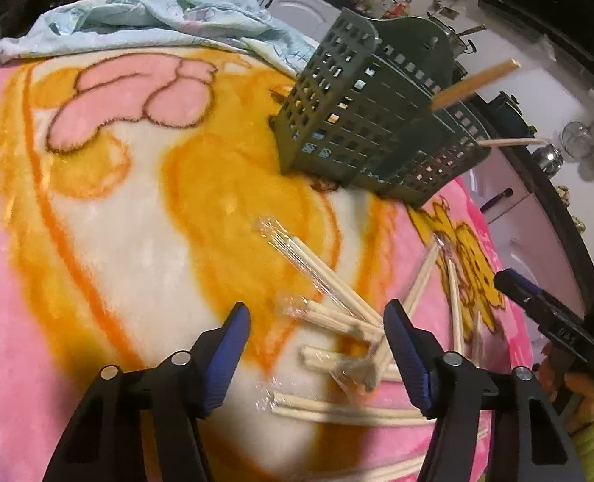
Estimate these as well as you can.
How much further from the lens than point (514, 371) is point (173, 337)?
A: 27 mm
B: 42 mm
B
Of point (108, 262) and the dark green perforated utensil holder at (369, 133), which lies nearer to the camera?
A: point (108, 262)
B: the dark green perforated utensil holder at (369, 133)
A
From where this photo was taken, how far away is point (400, 42)?
A: 113 mm
B: 232 mm
C: 162 mm
D: 79 mm
C
Depth reading at point (274, 32)?
A: 511 mm
B: 840 mm
C: 189 mm
D: 311 mm
D
What distance separates point (111, 118) from the camera?
A: 34 mm
B: 67 mm
C: 17 mm
D: 135 mm
D
